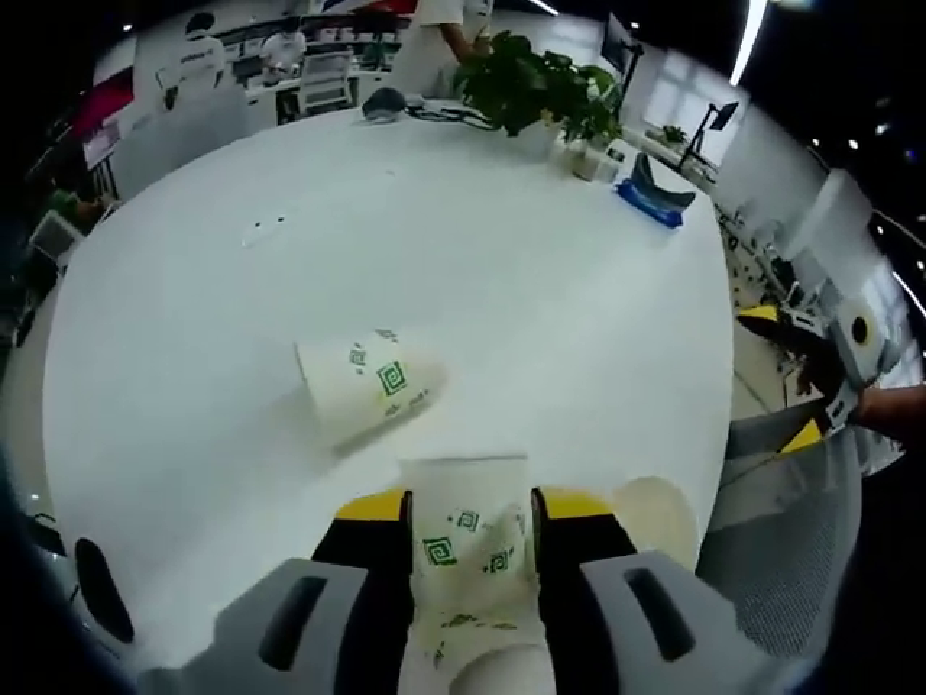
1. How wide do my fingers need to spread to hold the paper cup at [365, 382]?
I'd say 0.052 metres.
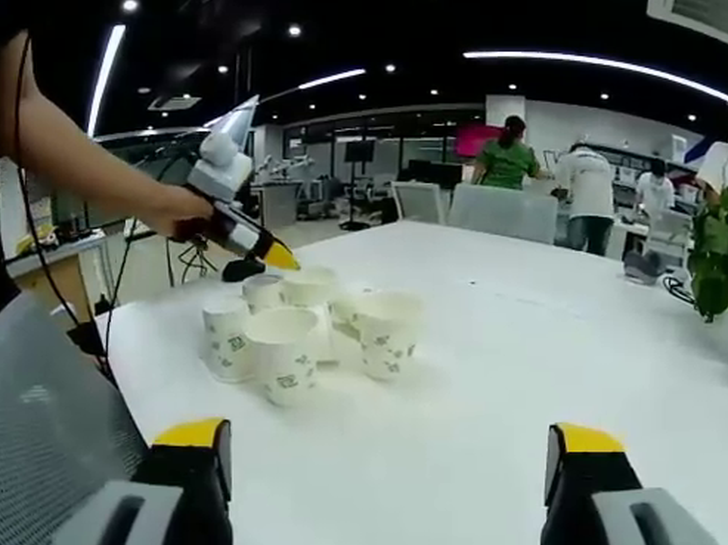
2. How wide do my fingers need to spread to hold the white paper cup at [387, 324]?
I'd say 0.061 metres.
